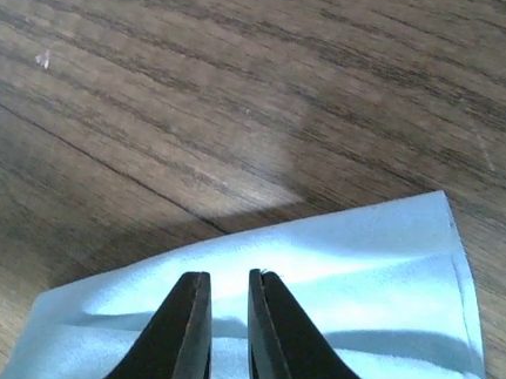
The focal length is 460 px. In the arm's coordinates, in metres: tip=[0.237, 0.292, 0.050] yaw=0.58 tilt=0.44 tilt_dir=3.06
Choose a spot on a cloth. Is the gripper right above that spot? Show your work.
Cloth: at (364, 262)
Where the gripper would land: (269, 239)
Offset right in the picture: about 0.025 m
Offset up in the picture: about -0.003 m
Picture right, in the arm's axes = (cos(yaw), sin(yaw)) = (cos(0.58), sin(0.58)) = (0.836, 0.548)
Picture up, in the arm's axes = (-sin(yaw), cos(yaw)) = (-0.548, 0.836)
Move = offset right * picture right + offset up * picture up = 0.025 * (0.836, 0.548) + (-0.003) * (-0.548, 0.836) = (0.023, 0.011) m
Target = tip + move = (0.237, 0.292) + (0.023, 0.011) = (0.260, 0.303) m
Distance to move = sqrt(0.023^2 + 0.011^2) = 0.025 m
Lined up (within 0.02 m)? 0.025 >= 0.02, so no
